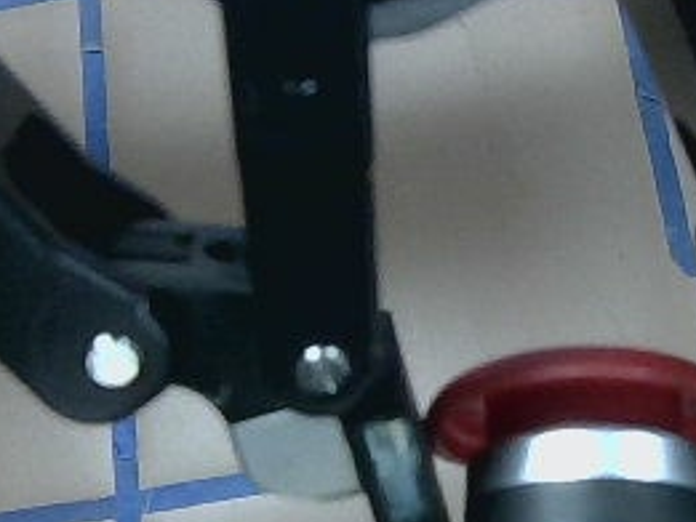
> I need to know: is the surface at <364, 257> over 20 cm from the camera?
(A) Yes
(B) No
(B) No
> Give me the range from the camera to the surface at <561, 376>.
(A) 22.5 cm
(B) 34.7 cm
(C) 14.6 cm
(C) 14.6 cm
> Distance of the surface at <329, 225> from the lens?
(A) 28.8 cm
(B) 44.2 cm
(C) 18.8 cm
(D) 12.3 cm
(D) 12.3 cm
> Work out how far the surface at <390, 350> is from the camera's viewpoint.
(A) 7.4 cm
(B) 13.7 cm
(B) 13.7 cm
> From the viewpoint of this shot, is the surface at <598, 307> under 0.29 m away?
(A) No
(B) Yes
(A) No
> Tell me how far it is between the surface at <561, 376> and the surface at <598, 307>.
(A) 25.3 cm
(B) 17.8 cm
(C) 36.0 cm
(C) 36.0 cm
